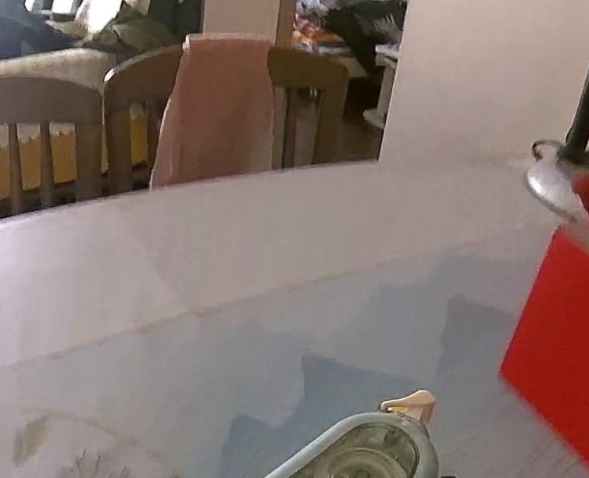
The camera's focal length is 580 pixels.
Q: From the camera's point of view, is the point at (587,382) or the point at (428,176) farther away? Answer in JSON.
A: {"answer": "point at (428,176)"}
Q: Distance of the point at (207,369) relative to the point at (428,176)? (Unit: inches) Answer in JSON.
A: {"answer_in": 14.6}
Q: What is the true 3D distance from the point at (502,190) to the point at (140,310)? (Unit: inches) Answer in JSON.
A: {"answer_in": 16.3}
Q: How far from the camera would you say the point at (502,190) is? (Unit: inches) Answer in JSON.
A: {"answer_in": 23.9}
Q: how far apart the point at (587,382) and the point at (509,47)
(Unit: inches) Answer in JSON.
A: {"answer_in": 31.3}
Q: Can you tell if the point at (207,369) is more than 28 inches away from the camera? Answer in JSON.
A: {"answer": false}
Q: For the point at (140,310) and the point at (509,47), which is farther from the camera? Answer in JSON.
A: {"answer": "point at (509,47)"}
Q: I'd like the distance from the camera to the point at (477,40). (Unit: inches) Answer in JSON.
A: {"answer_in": 38.5}
